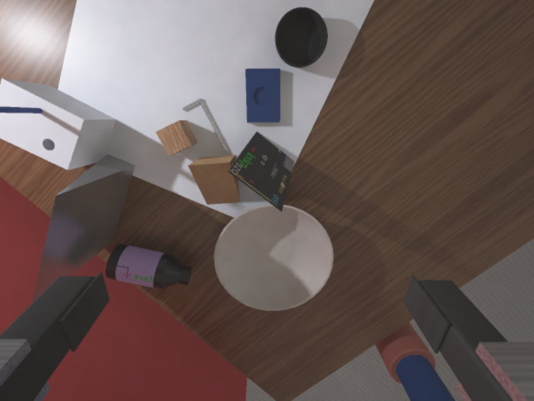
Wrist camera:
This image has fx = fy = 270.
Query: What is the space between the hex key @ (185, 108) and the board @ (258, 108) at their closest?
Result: 45 millimeters
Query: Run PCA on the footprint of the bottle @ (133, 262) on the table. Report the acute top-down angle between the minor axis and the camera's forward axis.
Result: 14°
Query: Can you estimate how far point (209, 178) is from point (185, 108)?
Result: 111 millimeters
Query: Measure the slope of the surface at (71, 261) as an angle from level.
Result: 90°
